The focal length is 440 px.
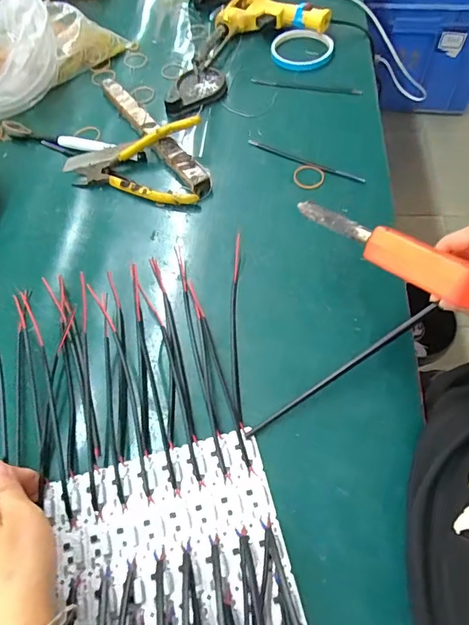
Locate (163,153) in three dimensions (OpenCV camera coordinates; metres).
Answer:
(-0.081, -0.183, 0.504)

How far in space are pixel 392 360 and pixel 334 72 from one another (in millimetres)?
400

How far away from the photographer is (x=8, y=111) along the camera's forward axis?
523mm

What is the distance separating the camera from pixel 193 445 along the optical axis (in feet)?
1.158

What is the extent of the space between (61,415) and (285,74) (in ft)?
1.606

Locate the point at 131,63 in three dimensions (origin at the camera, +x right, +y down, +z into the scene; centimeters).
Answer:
(-13.9, -33.7, 59.3)

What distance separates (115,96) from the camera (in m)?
0.548

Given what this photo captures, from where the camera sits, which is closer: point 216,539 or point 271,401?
point 216,539

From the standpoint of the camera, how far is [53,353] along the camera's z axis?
40.5 cm

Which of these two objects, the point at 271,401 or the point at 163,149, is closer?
the point at 271,401

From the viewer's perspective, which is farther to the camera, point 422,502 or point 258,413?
point 258,413

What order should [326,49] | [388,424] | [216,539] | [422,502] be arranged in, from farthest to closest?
[326,49] → [388,424] → [216,539] → [422,502]

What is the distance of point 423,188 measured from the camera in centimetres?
137.1

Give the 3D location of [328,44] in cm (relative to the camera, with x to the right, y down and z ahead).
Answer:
(12.5, -35.9, 58.1)

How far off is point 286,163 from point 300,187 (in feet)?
0.125

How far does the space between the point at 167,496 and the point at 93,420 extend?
9.1cm

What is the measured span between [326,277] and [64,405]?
26.4 centimetres

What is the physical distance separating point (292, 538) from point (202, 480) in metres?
0.077

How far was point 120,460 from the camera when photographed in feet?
1.152

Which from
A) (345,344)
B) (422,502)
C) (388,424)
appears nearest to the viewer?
(422,502)

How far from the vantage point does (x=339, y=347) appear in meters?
0.388

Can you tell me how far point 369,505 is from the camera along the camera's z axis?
1.056 feet

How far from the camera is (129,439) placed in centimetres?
35.9
